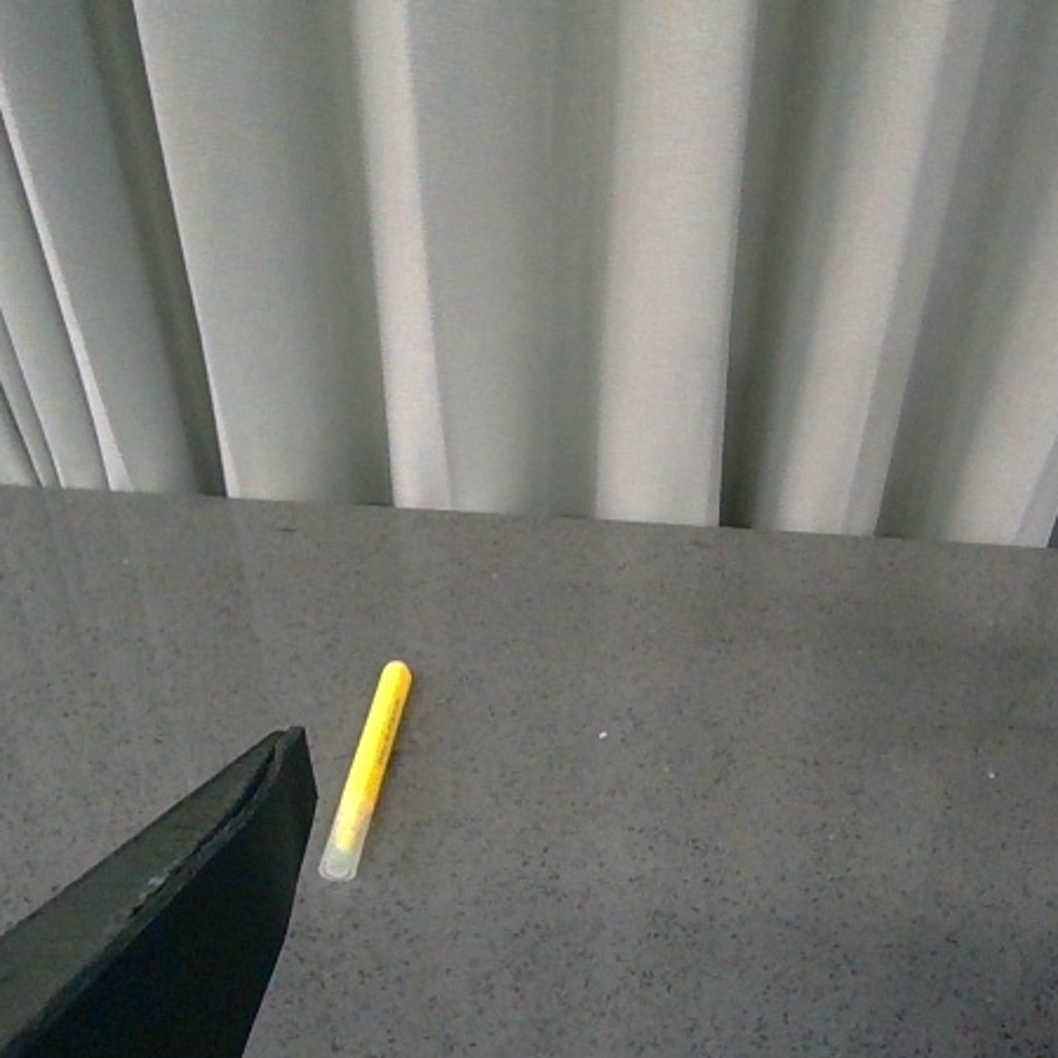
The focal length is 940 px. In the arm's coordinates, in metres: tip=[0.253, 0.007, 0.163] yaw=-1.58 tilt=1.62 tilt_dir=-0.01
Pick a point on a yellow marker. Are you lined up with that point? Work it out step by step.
Yellow marker: pixel (358, 798)
Spot straight below the gripper: below the picture
Offset right in the picture ≈ -0.109 m
Offset up in the picture ≈ 0.246 m
Picture right, in the arm's axes = (cos(yaw), sin(yaw)) = (cos(-1.58), sin(-1.58)) = (-0.009, -1.000)
Picture up, in the arm's axes = (-sin(yaw), cos(yaw)) = (1.000, -0.009)
Move = offset right · picture right + offset up · picture up = -0.109 · (-0.009, -1.000) + 0.246 · (1.000, -0.009) = (0.247, 0.107) m
Goal = tip + move = (0.253, 0.007) + (0.247, 0.107) = (0.500, 0.114) m
Distance to move = √(0.247² + 0.107²) = 0.269 m
Lined up (within 0.02 m)? 0.269 ≥ 0.02, so no
